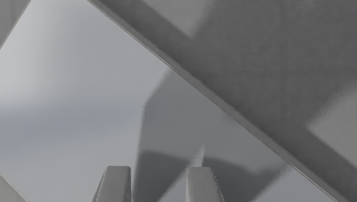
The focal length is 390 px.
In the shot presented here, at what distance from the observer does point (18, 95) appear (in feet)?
0.425

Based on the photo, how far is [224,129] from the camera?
0.372ft

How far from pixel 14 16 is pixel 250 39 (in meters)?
0.085

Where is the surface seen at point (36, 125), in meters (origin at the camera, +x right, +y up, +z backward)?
(-0.048, -0.008, -0.128)

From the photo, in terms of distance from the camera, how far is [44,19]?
4.99 inches

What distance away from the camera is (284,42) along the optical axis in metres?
0.117

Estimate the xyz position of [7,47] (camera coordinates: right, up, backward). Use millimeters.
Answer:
(-59, 19, -130)

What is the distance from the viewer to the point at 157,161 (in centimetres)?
11.8

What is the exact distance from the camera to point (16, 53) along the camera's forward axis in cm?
12.9

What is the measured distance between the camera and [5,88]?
0.131 metres

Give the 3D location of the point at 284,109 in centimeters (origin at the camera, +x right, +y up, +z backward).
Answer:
(3.1, -0.3, -11.7)

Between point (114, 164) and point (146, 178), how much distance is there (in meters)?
0.012

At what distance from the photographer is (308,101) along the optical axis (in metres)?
0.116

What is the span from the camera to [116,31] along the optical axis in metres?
0.121
